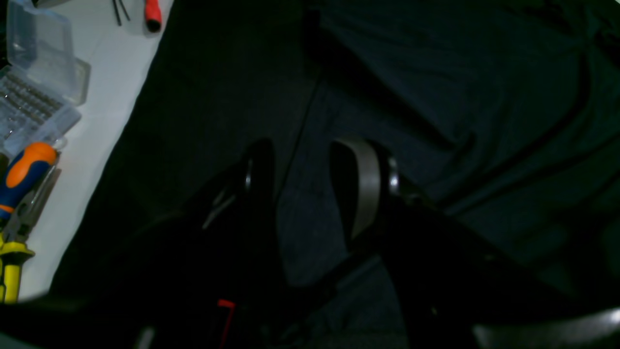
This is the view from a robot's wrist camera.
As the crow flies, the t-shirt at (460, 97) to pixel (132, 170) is 39cm.
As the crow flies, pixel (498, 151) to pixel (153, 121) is 40cm.
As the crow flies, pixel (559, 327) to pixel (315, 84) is 31cm.
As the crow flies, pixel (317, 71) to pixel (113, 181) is 25cm.
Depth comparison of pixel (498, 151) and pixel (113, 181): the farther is pixel (498, 151).
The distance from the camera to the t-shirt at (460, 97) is 34cm.
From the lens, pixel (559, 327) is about 4cm away.
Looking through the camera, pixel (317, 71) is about 33cm away.
